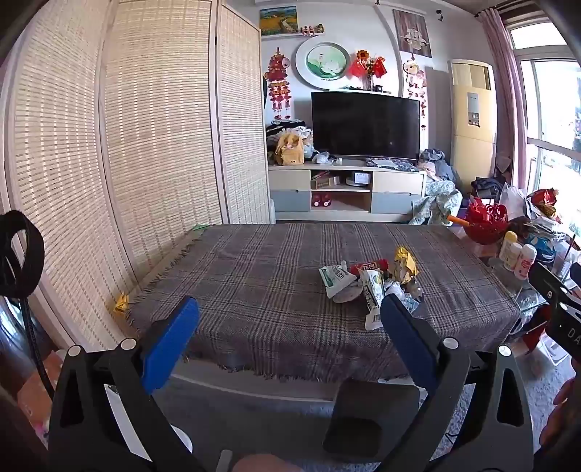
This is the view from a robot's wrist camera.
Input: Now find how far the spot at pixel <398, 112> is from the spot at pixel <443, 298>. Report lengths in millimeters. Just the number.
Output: 2005
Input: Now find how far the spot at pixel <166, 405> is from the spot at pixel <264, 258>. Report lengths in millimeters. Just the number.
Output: 616
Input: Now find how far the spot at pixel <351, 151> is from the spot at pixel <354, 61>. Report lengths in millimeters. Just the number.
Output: 957
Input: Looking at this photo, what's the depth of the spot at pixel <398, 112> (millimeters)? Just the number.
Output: 1751
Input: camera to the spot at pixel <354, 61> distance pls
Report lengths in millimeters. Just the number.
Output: 1645
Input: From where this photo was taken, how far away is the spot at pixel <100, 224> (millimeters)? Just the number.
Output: 525
